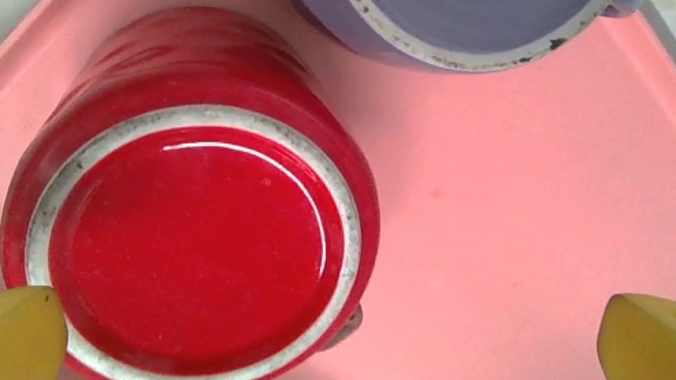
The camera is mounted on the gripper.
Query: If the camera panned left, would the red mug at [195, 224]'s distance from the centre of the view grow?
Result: No.
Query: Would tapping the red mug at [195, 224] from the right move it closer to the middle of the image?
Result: No.
